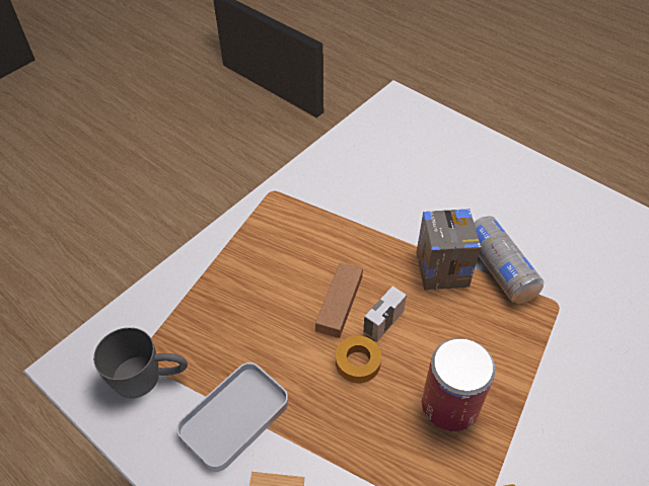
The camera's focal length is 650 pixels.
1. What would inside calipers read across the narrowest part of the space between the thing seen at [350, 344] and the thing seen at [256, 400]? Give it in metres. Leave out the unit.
0.076
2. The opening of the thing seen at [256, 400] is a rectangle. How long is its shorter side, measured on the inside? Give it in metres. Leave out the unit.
0.078
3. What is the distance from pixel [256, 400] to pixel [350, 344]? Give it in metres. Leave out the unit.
0.144
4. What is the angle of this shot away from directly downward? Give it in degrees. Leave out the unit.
39
